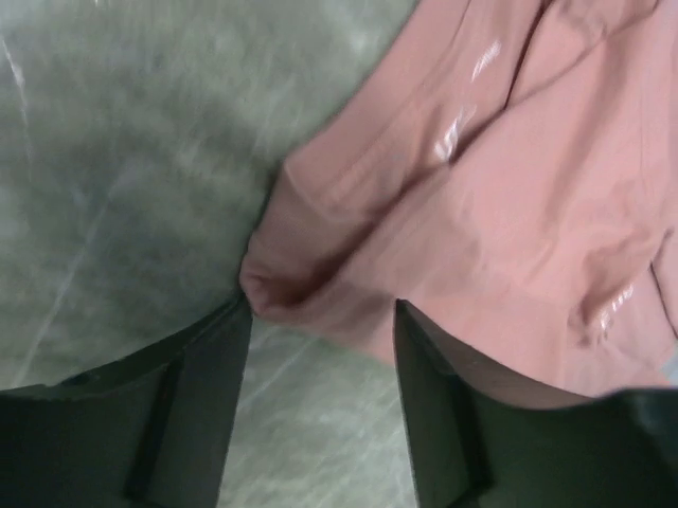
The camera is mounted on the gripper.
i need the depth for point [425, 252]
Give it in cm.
16.6 cm.
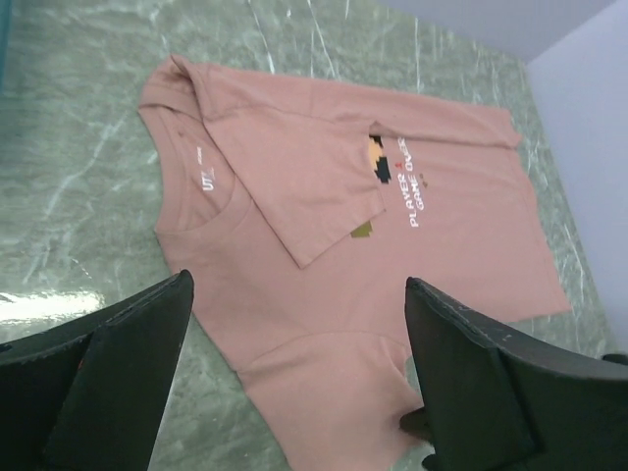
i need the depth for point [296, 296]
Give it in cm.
41.3 cm.
